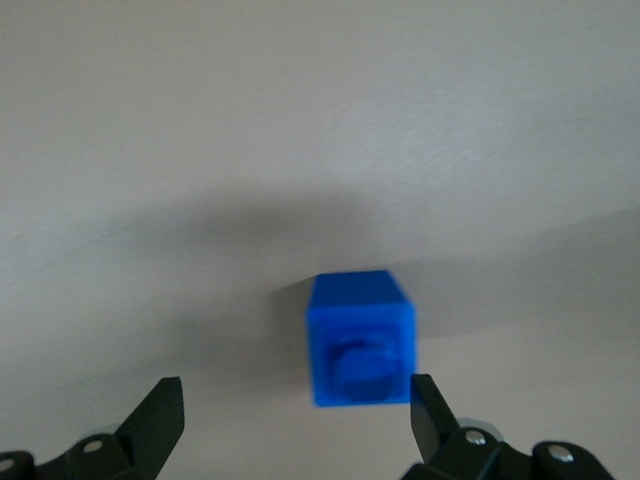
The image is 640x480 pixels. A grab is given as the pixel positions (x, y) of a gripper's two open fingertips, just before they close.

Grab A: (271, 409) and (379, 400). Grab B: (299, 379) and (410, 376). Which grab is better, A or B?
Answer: B

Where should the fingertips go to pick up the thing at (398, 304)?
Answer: [[289, 341], [430, 333]]

